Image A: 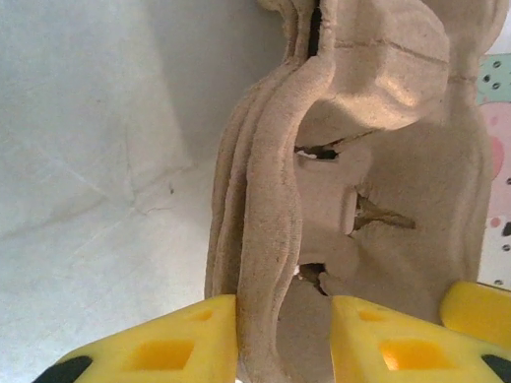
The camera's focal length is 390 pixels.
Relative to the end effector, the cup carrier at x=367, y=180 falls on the right.
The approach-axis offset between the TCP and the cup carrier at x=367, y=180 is 7 cm.
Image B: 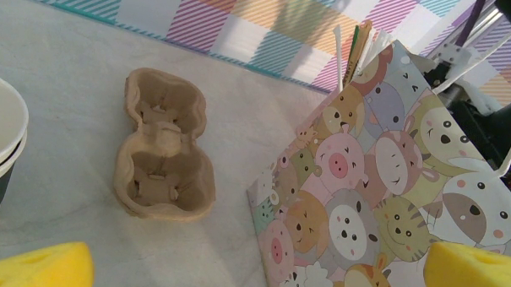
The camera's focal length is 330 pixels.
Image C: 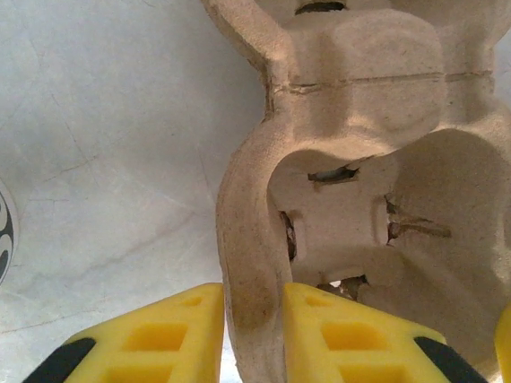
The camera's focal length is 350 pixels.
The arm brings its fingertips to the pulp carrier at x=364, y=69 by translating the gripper 3 cm to the right, 6 cm up and 3 cm forward.
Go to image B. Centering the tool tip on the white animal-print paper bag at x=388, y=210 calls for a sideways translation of 11 cm to the right.
